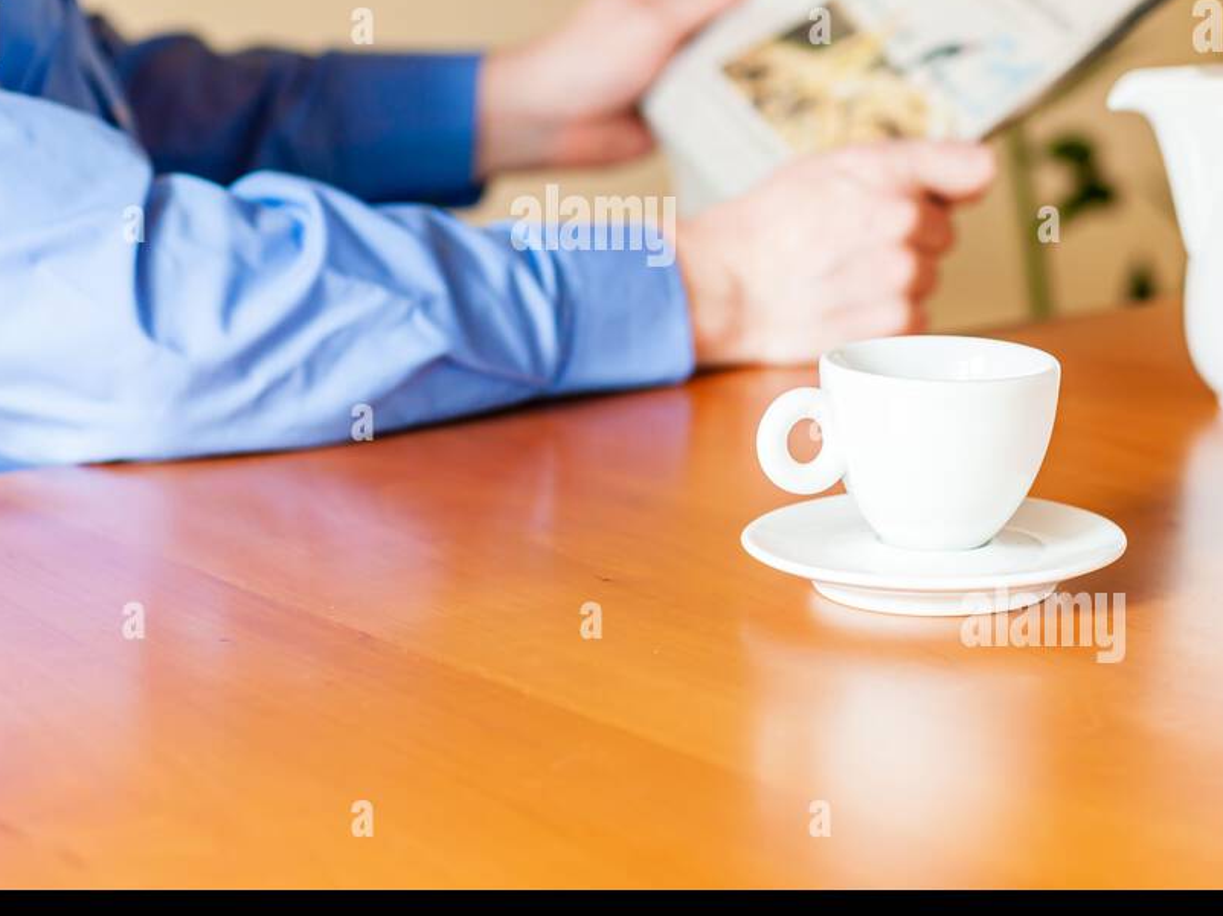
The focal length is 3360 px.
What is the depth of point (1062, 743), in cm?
103.8
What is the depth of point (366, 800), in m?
1.01
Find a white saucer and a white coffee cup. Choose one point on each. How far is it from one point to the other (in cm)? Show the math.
White saucer: at (930, 572), depth ≈ 113.5 cm
White coffee cup: at (921, 433), depth ≈ 112.6 cm
Offset in the image plane ≈ 4.7 cm
Depth offset = 113.5 - 112.6 = 0.9 cm
Distance = √(offset in the image plane² + depth offset²) = √(4.7² + 0.9²) = 4.8 cm
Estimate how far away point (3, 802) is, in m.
1.01
